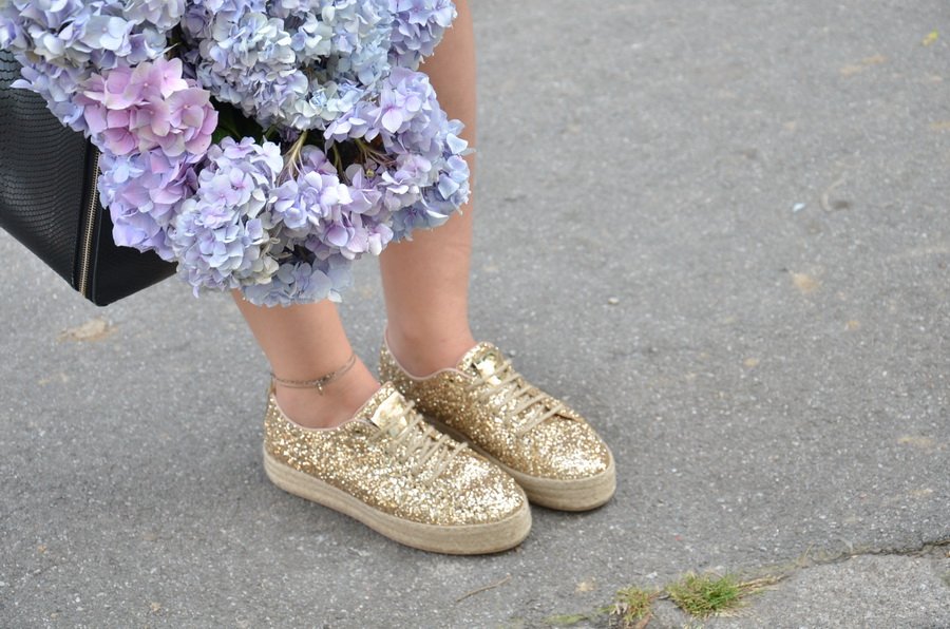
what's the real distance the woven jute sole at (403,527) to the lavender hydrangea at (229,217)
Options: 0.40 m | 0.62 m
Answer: 0.40 m
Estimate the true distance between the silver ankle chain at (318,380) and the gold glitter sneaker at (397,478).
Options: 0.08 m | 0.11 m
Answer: 0.11 m
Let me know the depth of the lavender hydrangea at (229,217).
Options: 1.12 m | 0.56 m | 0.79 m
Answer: 1.12 m
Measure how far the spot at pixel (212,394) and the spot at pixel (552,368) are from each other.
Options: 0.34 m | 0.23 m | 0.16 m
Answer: 0.34 m
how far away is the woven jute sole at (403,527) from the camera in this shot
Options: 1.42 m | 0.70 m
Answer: 1.42 m
